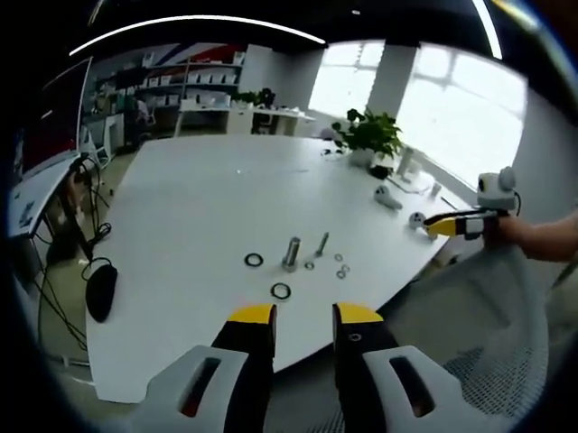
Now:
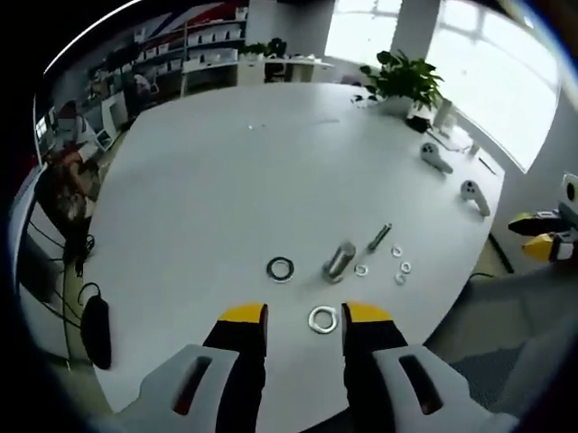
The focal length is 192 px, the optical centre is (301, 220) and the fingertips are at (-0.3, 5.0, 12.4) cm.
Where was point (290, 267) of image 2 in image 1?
[260, 259]
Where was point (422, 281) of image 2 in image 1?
[359, 278]
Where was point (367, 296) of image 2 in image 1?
[313, 281]
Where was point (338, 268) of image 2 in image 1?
[291, 258]
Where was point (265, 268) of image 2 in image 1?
[243, 259]
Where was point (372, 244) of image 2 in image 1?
[319, 249]
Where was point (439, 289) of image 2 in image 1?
[376, 285]
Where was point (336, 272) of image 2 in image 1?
[290, 262]
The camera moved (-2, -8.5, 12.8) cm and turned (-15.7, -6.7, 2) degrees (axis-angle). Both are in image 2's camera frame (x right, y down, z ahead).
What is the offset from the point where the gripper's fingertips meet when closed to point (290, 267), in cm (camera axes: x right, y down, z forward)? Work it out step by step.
In image 1: (260, 259)
Lens distortion: small
Corrected for the turn = (260, 259) rotated by (15.7, 6.7, -2) degrees = (284, 207)
Disparity in y = 207 − 267 = -60 px
Pixels from centre = 207 − 220 = -13 px
Depth = (focal length × move down − pixels from centre × move ahead) ÷ disparity = (192 × (-8.5) − (-13) × 12.8) ÷ (-60) = (-1632 − (-166.4)) ÷ (-60) = -1465.6 ÷ (-60) = 24.4 cm
Right of the camera ≈ -1.4 cm
Down from the camera ≈ 6.1 cm
Offset = (right, down, depth) − fingertips = (-1.4, 6.1, 24.4) − (-0.3, 5.0, 12.4) = (-1.1, 1.1, 12.0) cm
Between the fingers? no
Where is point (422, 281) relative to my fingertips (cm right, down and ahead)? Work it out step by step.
In image 1: (359, 278)
Lens distortion: too large to triangulate
Estimated depth ≈ 24.9 cm
Right of the camera ≈ 19.2 cm
Down from the camera ≈ 9.8 cm
Offset = (right, down, depth) − fingertips = (19.2, 9.8, 24.9) − (-0.3, 5.0, 12.4) = (19.5, 4.8, 12.5) cm
Between the fingers? no
